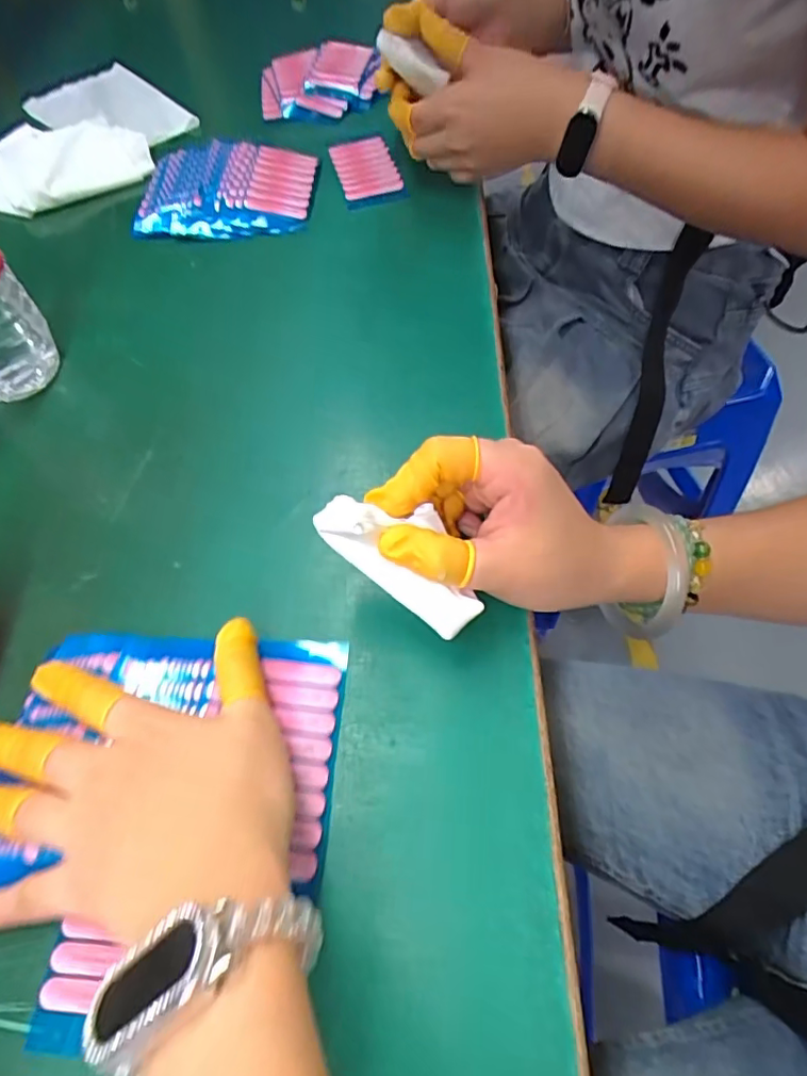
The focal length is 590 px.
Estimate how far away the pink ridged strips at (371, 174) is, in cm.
52.0
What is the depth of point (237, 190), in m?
0.498
